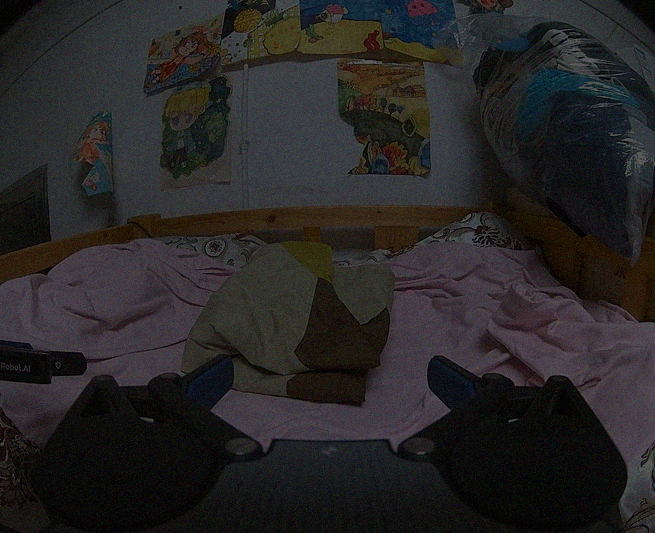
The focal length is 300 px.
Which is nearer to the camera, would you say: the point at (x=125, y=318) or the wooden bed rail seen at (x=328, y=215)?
The point at (x=125, y=318) sits closer.
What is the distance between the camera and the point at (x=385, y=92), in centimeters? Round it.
The camera is 70 cm from the point at (x=385, y=92).
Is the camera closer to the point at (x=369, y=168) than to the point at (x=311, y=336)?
No
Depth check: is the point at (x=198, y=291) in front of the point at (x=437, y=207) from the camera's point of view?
Yes
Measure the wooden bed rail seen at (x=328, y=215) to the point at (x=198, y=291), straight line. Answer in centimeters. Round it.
Estimated: 36 cm.
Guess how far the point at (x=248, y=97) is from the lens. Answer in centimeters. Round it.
That's 73 cm.
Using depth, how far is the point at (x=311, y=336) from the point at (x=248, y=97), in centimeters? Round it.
Estimated: 74 cm.
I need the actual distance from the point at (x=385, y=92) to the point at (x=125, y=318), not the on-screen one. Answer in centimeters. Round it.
Best guess: 82 cm.
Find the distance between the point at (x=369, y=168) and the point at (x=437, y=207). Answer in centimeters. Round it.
About 21 cm, straight-line.
